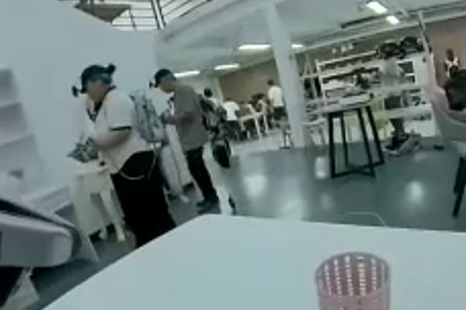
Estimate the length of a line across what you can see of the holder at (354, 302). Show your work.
Physical size ≈ 7.5 cm
Edges: (319, 306), (389, 306)
Size in the image = 389 − 319 = 70 px
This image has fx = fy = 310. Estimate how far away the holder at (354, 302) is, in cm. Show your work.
Distance from the camera = focal length × physical size / size in the image = 310 × 7.5 / 70 = 33.2 cm
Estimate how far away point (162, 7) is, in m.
5.172
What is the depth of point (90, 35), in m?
3.076
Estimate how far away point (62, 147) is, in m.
2.769
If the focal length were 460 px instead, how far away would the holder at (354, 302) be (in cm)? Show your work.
Distance from the camera = focal length × physical size / size in the image = 460 × 7.5 / 70 = 49.3 cm
